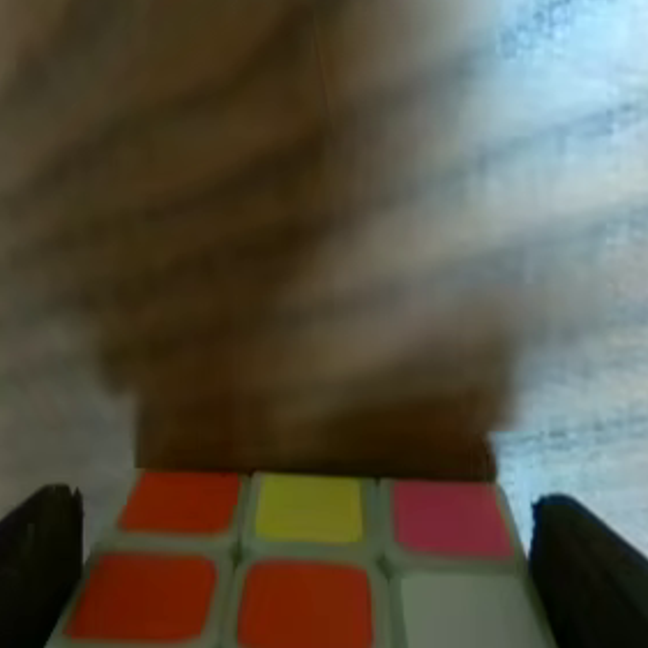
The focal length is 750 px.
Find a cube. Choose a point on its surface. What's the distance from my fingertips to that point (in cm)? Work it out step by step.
Where the fingertips would meet: at (308, 524), depth ≈ 9.5 cm
Cube: at (307, 603), depth ≈ 7.9 cm
Ahead = object depth - fingertip depth = 7.9 - 9.5 = -1.6 cm
Right of the fingertips ≈ 0.0 cm
Down from the fingertips ≈ 0.3 cm
Straight-line distance = √(ahead² + right² + down²) = √((-1.6)² + 0.0² + 0.3²) = 1.6 cm
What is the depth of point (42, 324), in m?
0.112
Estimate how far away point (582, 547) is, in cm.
7.6
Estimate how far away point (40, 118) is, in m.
0.101
